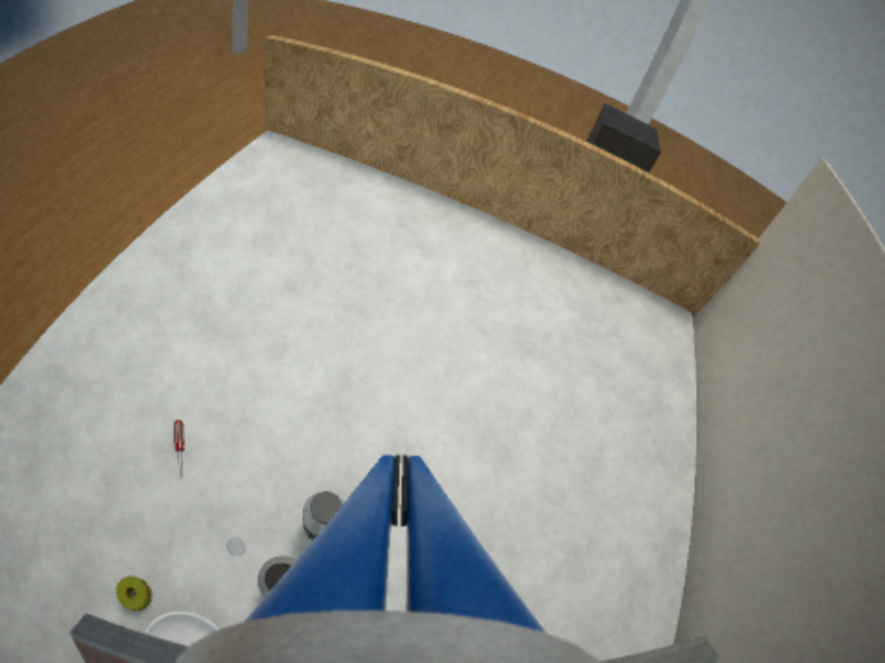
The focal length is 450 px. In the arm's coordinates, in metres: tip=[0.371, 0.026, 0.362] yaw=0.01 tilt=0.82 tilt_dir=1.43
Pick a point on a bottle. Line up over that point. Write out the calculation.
Bottle: pixel (320, 512)
Where the gripper would land if lowered straight down: (337, 568)
Gap right in the picture: about -0.025 m
Gap up in the picture: about 0.041 m
Picture right, in the arm's axes = (cos(yaw), sin(yaw)) = (cos(0.01), sin(0.01)) = (1.000, 0.010)
Picture up, in the arm's axes = (-sin(yaw), cos(yaw)) = (-0.010, 1.000)
Move = gap right * picture right + gap up * picture up = -0.025 * (1.000, 0.010) + 0.041 * (-0.010, 1.000) = (-0.025, 0.041) m
Goal = tip + move = (0.371, 0.026) + (-0.025, 0.041) = (0.346, 0.067) m
Length of the move = sqrt((-0.025)^2 + 0.041^2) = 0.048 m
Lined up before moving (within 0.02 m)? 0.048 >= 0.02, so no
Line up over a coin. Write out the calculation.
Coin: pixel (236, 546)
Where the gripper would land if lowered straight down: (337, 568)
Gap right in the picture: about -0.113 m
Gap up in the picture: about 0.008 m
Picture right, in the arm's axes = (cos(yaw), sin(yaw)) = (cos(0.01), sin(0.01)) = (1.000, 0.010)
Picture up, in the arm's axes = (-sin(yaw), cos(yaw)) = (-0.010, 1.000)
Move = gap right * picture right + gap up * picture up = -0.113 * (1.000, 0.010) + 0.008 * (-0.010, 1.000) = (-0.113, 0.007) m
Goal = tip + move = (0.371, 0.026) + (-0.113, 0.007) = (0.258, 0.033) m
Length of the move = sqrt((-0.113)^2 + 0.007^2) = 0.113 m
Lined up before moving (within 0.02 m)? 0.113 >= 0.02, so no
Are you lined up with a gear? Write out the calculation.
Gear: pixel (127, 592)
Where the gripper would land if lowered straight down: (337, 568)
Gap right in the picture: about -0.224 m
Gap up in the picture: about -0.075 m
Picture right, in the arm's axes = (cos(yaw), sin(yaw)) = (cos(0.01), sin(0.01)) = (1.000, 0.010)
Picture up, in the arm's axes = (-sin(yaw), cos(yaw)) = (-0.010, 1.000)
Move = gap right * picture right + gap up * picture up = -0.224 * (1.000, 0.010) + (-0.075) * (-0.010, 1.000) = (-0.223, -0.077) m
Goal = tip + move = (0.371, 0.026) + (-0.223, -0.077) = (0.148, -0.051) m
Length of the move = sqrt((-0.223)^2 + (-0.077)^2) = 0.236 m
Lined up (within 0.02 m)? 0.236 >= 0.02, so no
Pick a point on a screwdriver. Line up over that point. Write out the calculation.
Screwdriver: pixel (180, 441)
Where the gripper would land if lowered straight down: (337, 568)
Gap right in the picture: about -0.200 m
Gap up in the picture: about 0.115 m
Picture right, in the arm's axes = (cos(yaw), sin(yaw)) = (cos(0.01), sin(0.01)) = (1.000, 0.010)
Picture up, in the arm's axes = (-sin(yaw), cos(yaw)) = (-0.010, 1.000)
Move = gap right * picture right + gap up * picture up = -0.200 * (1.000, 0.010) + 0.115 * (-0.010, 1.000) = (-0.201, 0.113) m
Goal = tip + move = (0.371, 0.026) + (-0.201, 0.113) = (0.170, 0.139) m
Length of the move = sqrt((-0.201)^2 + 0.113^2) = 0.231 m
Lined up before moving (within 0.02 m)? 0.231 >= 0.02, so no
